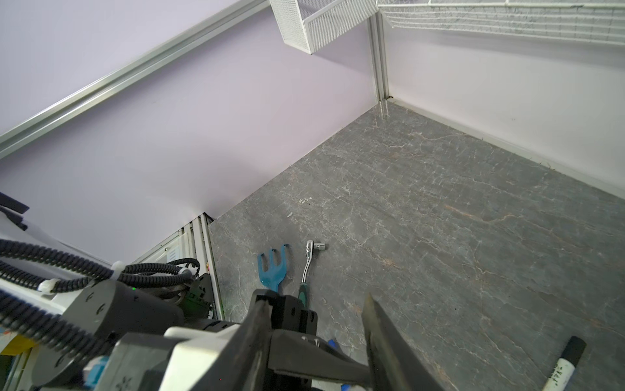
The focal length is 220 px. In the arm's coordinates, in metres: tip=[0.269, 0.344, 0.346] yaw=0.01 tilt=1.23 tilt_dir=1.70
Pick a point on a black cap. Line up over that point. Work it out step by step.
Black cap: pixel (571, 353)
Where the gripper would land: (386, 377)
Error right in the image ≈ 0.231 m
Error up in the image ≈ 0.013 m
Image right, in the arm's axes = (cos(yaw), sin(yaw)) = (cos(0.01), sin(0.01)) = (1.000, 0.010)
Image up, in the arm's axes = (-sin(yaw), cos(yaw)) = (-0.010, 1.000)
Move = error right × image right + error up × image up = 0.231 × (1.000, 0.010) + 0.013 × (-0.010, 1.000) = (0.231, 0.015) m
Goal = tip + move = (0.269, 0.344) + (0.231, 0.015) = (0.500, 0.359) m
Length of the move = √(0.231² + 0.015²) = 0.231 m
Lined up already (within 0.02 m)? 0.231 ≥ 0.02, so no
